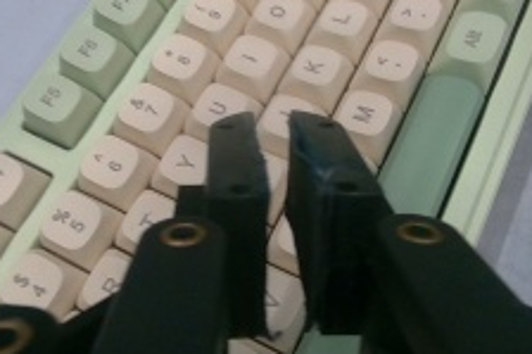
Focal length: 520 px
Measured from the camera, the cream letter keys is 6 inches away.
